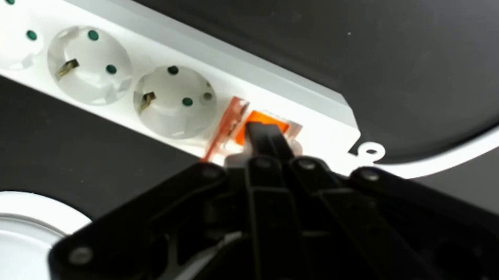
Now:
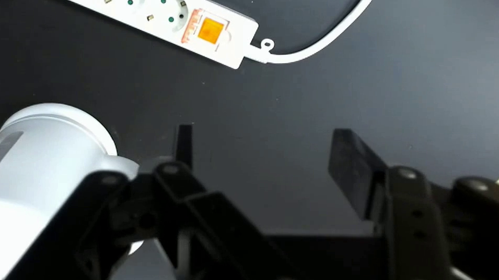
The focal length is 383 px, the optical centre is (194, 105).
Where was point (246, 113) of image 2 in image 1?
hidden
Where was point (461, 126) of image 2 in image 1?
out of view
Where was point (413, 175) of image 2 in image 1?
on the gripper
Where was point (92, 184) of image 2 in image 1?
on the gripper
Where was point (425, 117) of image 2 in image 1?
out of view
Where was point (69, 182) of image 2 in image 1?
out of view
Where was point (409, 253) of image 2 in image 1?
on the gripper
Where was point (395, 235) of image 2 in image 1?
on the gripper
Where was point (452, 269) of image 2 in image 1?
on the gripper
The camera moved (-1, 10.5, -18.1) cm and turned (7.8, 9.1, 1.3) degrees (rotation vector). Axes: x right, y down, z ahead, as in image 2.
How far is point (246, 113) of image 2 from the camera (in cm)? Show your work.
Same point in image 1: hidden, so can't triangulate
Estimated depth ≈ 44.0 cm
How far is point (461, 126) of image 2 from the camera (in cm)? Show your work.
Same point in image 1: out of view, so can't triangulate
Estimated depth ≈ 46.2 cm
